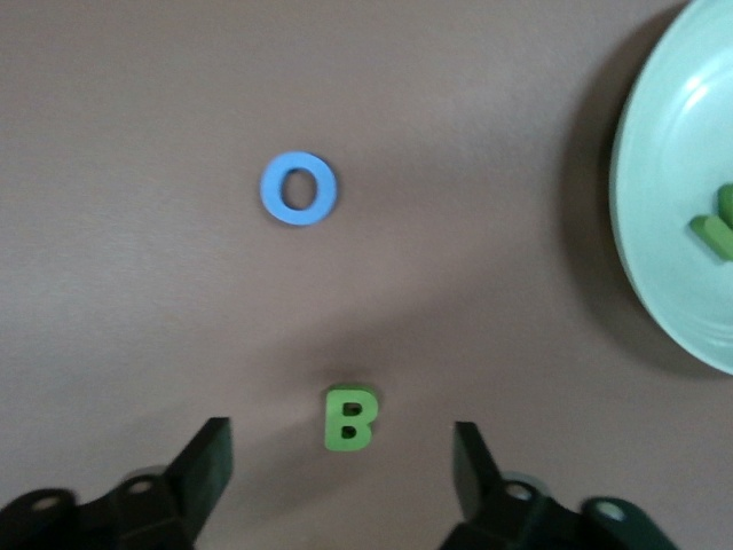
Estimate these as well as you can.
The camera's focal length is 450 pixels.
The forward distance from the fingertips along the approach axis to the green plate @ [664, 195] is 6.7cm.
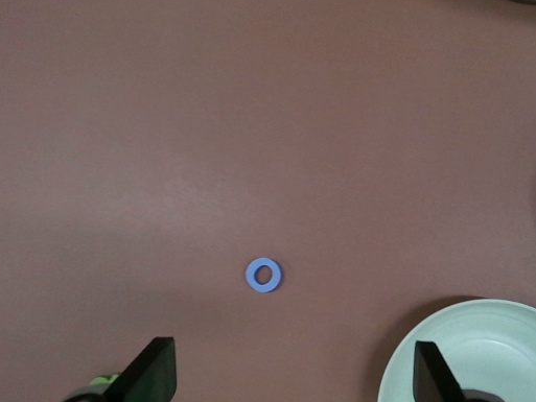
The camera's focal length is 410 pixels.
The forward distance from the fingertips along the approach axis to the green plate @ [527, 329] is 19.1cm.
